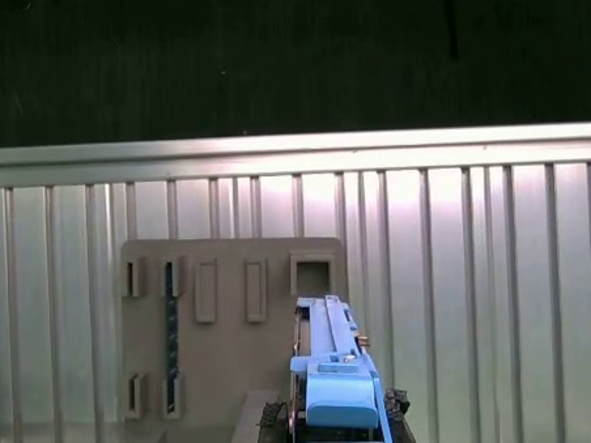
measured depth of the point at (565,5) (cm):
130.3
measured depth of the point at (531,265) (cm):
48.3
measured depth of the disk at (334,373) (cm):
14.2
